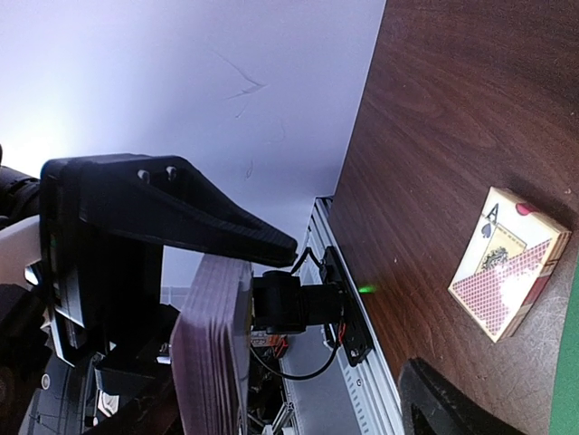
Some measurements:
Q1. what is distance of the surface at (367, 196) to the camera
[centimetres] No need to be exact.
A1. 41

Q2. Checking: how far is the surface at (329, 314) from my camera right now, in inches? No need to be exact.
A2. 17

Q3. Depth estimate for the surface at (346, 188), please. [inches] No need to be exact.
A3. 19

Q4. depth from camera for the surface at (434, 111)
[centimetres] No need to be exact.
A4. 27

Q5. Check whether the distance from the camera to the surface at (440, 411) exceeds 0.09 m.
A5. Nope

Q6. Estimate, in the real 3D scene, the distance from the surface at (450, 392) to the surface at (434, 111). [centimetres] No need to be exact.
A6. 27

